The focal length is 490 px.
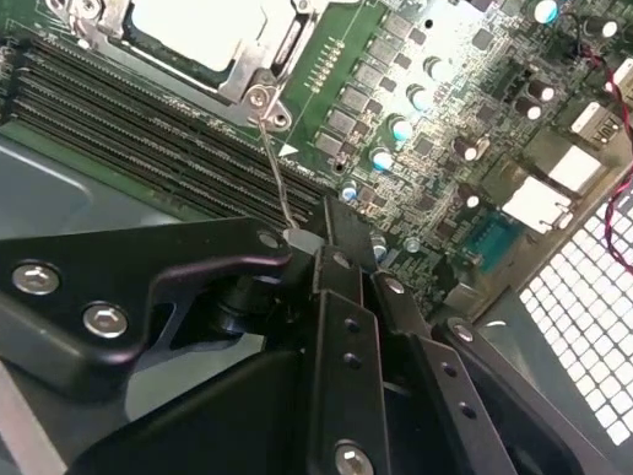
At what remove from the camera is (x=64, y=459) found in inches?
2.33

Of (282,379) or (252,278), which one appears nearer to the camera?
(282,379)

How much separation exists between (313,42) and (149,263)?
0.452 feet

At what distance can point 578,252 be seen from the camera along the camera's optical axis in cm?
18.6

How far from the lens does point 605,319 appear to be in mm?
161

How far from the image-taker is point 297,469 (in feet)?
0.204

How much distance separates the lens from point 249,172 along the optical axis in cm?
21.6

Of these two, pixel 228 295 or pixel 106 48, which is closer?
pixel 228 295

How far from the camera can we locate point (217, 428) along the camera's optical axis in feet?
0.217

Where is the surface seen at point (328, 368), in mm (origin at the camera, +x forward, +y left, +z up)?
(77, -2, -21)

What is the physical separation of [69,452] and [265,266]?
53 millimetres

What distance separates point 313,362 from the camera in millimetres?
80

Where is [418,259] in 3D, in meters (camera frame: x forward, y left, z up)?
(0.240, -0.050, -0.011)

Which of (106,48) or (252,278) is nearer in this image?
(252,278)

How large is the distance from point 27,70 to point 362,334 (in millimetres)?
180

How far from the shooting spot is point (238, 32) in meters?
0.184

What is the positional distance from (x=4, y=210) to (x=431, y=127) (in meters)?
0.186
